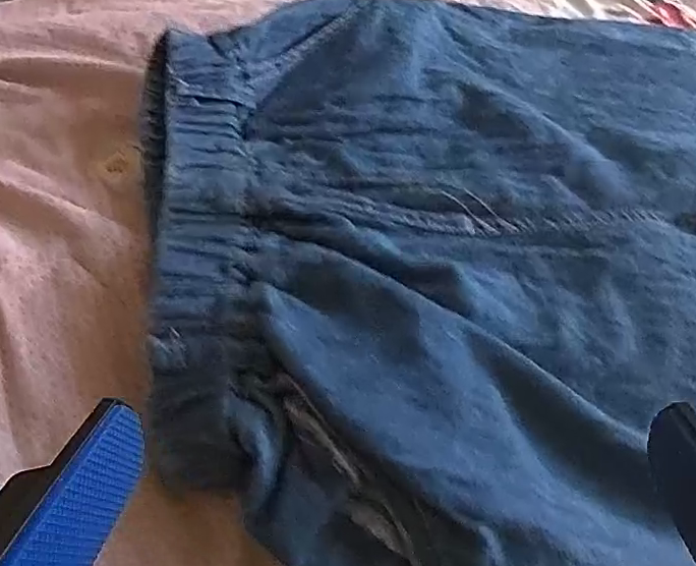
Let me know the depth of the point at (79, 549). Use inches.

3.4

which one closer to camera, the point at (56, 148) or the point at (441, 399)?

point at (441, 399)

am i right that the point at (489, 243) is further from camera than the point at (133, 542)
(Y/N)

Y

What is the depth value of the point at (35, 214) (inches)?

9.4

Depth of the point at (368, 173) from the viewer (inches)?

10.4

